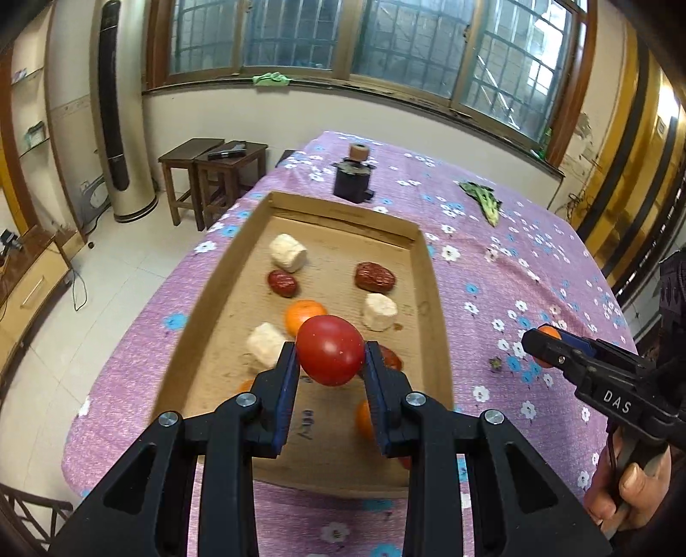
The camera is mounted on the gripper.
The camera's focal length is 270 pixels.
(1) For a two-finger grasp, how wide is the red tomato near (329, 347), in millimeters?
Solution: 29
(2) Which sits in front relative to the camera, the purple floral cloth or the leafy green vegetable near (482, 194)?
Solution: purple floral cloth
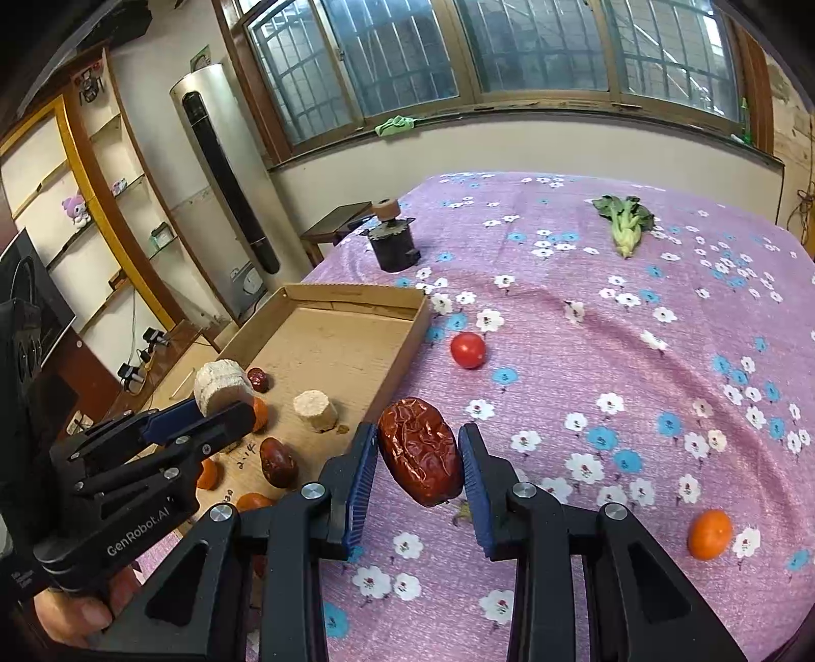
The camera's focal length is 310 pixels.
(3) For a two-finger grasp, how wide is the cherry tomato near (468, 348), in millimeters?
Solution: 30
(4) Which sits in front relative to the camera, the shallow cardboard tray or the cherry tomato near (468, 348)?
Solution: cherry tomato
